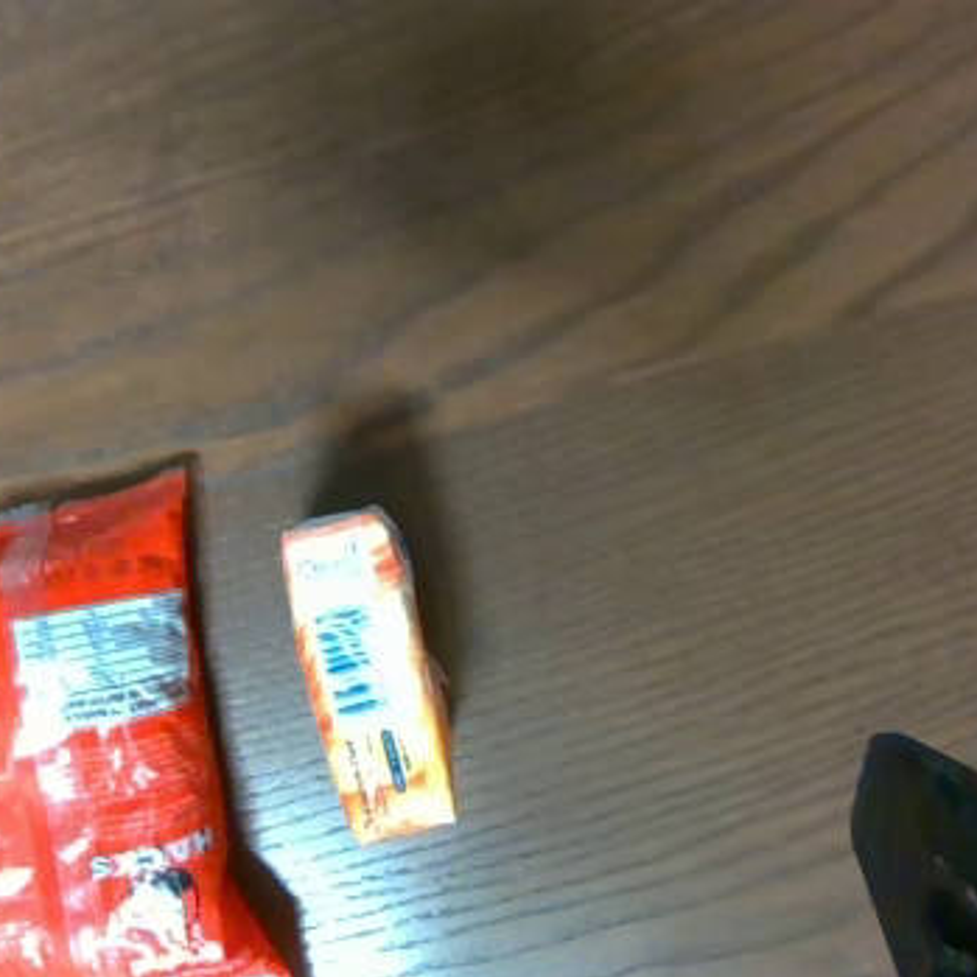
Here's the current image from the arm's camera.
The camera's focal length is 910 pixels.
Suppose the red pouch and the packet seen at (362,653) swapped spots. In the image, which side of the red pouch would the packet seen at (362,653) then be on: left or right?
left
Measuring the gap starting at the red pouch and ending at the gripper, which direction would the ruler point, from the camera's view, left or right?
right
